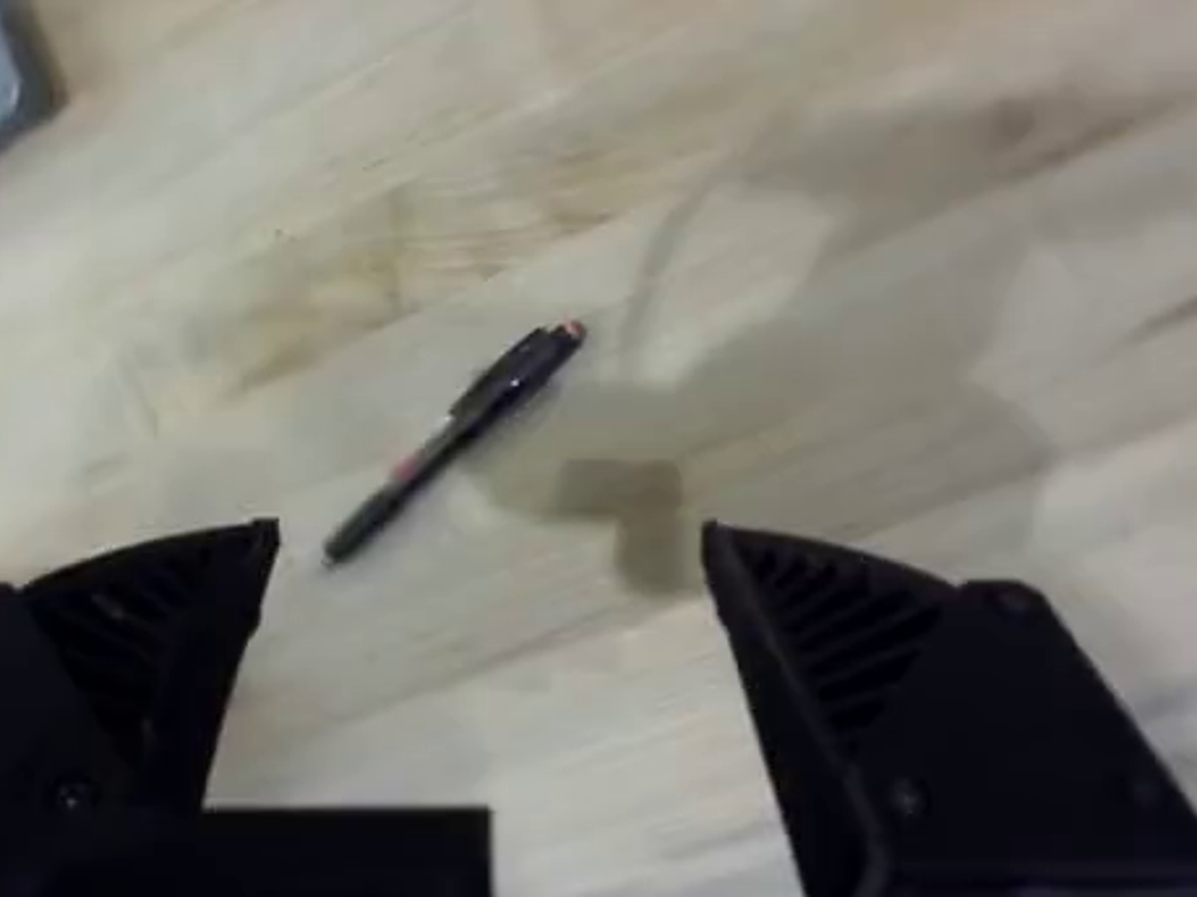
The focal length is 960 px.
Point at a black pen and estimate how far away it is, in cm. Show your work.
Location: (546, 350)
Endpoints: (323, 549), (577, 323)
Apparent size = √((577 − 323)² + (549 − 323)²) = 340 px
Real size ≈ 13.2 cm
Depth = focal length × real size ÷ apparent size = 960 × 13.2 ÷ 340 = 37.3 cm
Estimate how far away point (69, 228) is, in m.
0.396
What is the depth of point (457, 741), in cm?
37.6
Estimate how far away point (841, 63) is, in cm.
31.3
